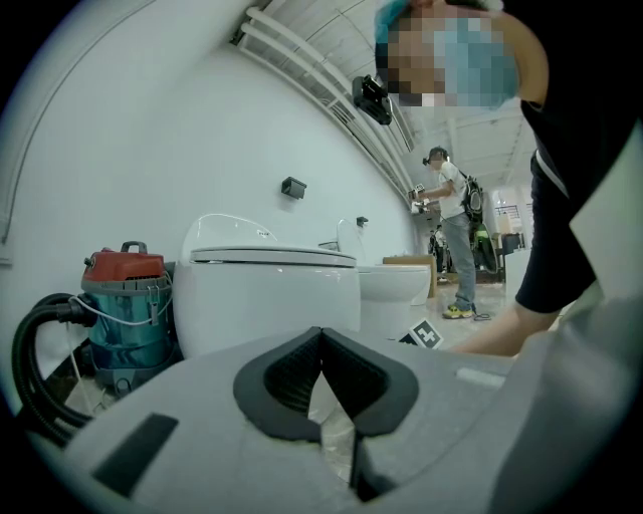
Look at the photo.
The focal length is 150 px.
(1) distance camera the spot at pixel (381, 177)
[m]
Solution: 2.95 m
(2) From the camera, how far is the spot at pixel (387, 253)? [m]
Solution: 2.73 m
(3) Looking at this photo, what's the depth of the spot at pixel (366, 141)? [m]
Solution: 2.22 m
